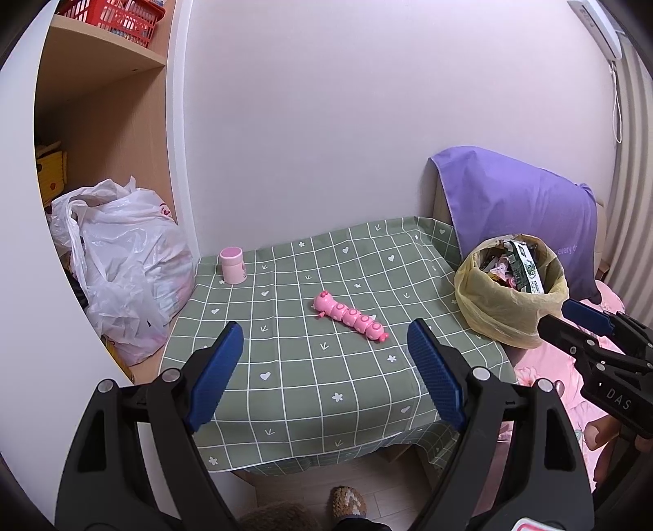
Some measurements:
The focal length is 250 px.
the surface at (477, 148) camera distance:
0.526 m
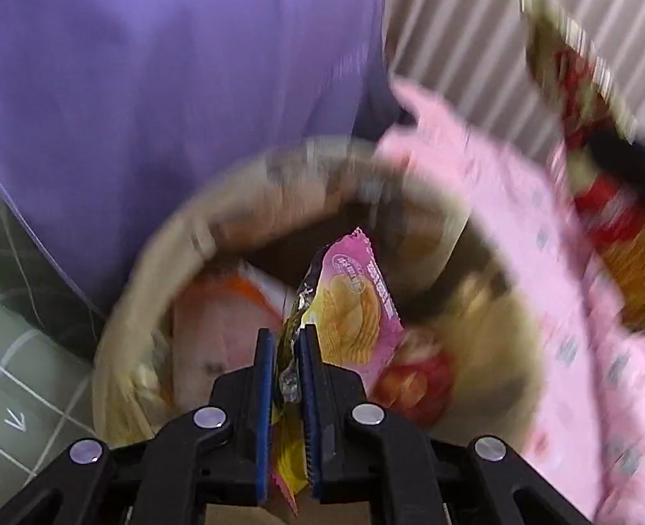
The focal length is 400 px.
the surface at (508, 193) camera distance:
1.222 m
